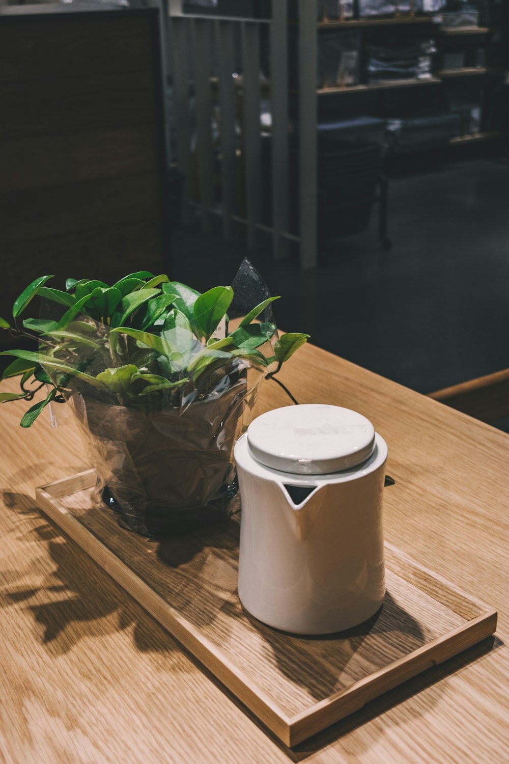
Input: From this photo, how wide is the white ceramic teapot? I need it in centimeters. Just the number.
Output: 9.4
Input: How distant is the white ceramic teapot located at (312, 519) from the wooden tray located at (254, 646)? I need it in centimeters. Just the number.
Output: 11.0
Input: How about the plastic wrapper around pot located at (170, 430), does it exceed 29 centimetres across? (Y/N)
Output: N
